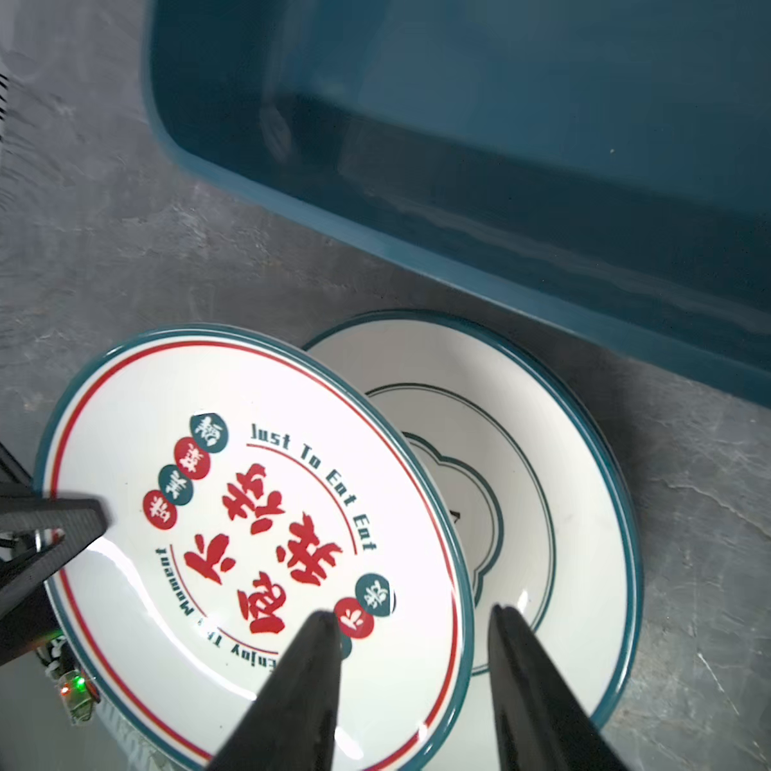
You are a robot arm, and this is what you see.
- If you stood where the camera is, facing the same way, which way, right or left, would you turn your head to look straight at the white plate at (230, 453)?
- Left
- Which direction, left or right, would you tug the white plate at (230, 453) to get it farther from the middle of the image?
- Left
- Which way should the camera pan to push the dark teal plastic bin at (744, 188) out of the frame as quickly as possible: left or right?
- Left
